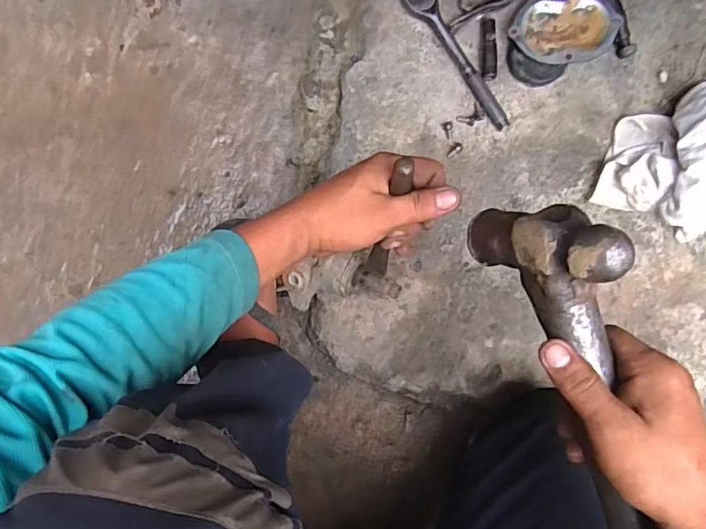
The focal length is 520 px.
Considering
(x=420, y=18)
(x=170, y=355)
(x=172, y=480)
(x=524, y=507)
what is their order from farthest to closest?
(x=420, y=18) > (x=524, y=507) > (x=170, y=355) > (x=172, y=480)

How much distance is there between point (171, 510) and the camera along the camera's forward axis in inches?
6.70

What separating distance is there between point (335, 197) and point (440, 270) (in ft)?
0.82

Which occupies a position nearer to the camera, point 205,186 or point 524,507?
point 524,507

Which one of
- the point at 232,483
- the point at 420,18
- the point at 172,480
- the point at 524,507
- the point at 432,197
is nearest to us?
the point at 172,480

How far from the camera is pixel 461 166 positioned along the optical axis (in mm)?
613

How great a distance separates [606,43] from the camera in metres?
0.59

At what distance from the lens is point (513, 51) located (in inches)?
23.80

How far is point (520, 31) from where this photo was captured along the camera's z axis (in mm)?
599

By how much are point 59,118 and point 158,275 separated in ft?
1.39

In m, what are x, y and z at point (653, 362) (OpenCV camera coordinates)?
(0.180, 0.060, 0.319)

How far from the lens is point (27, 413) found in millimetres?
260

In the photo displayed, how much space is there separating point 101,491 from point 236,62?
0.58m

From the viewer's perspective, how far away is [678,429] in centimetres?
29.4

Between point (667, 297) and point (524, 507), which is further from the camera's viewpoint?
point (667, 297)

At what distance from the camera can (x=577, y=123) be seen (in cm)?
61.8

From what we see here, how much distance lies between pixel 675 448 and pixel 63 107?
705 mm

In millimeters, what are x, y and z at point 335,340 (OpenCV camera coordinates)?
(-22, 91, 609)

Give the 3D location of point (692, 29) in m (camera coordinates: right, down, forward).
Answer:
(0.379, -0.261, 0.628)

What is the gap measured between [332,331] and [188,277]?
28.5 cm

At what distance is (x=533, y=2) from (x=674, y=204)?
268 mm

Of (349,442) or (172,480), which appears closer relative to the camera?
(172,480)

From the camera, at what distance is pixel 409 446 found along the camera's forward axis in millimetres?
621
